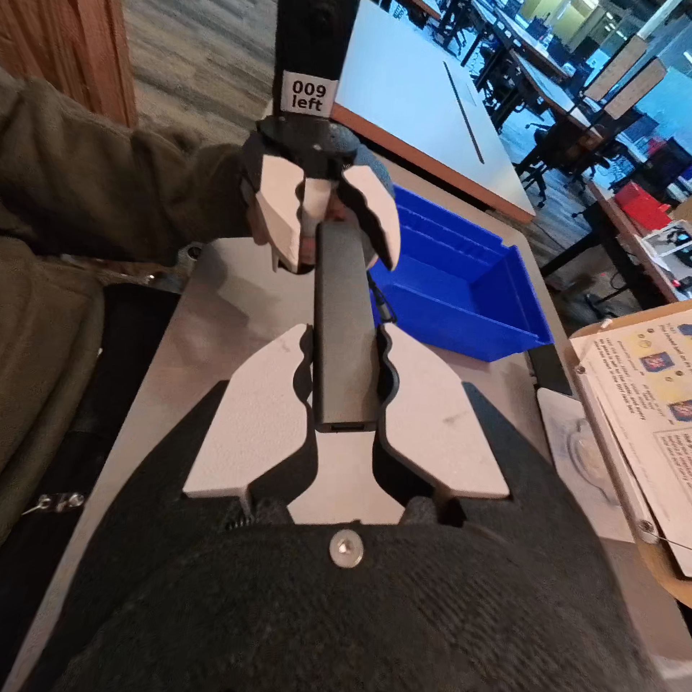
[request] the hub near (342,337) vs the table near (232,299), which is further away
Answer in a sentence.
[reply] Of the two, the hub near (342,337) and the table near (232,299), the farther is the table.
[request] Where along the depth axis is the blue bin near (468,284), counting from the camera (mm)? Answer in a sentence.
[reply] Relative to the camera, the blue bin near (468,284) sits at a depth of 593 mm.
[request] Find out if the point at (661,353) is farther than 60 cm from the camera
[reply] no
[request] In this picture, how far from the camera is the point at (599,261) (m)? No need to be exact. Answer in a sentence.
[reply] The range from the camera to the point at (599,261) is 2.30 m.
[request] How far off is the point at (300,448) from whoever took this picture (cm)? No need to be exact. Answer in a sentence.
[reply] In this image, the depth of the point at (300,448) is roughly 7 cm.
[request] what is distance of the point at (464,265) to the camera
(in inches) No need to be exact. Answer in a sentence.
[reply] The z-distance from the camera to the point at (464,265) is 22 in.
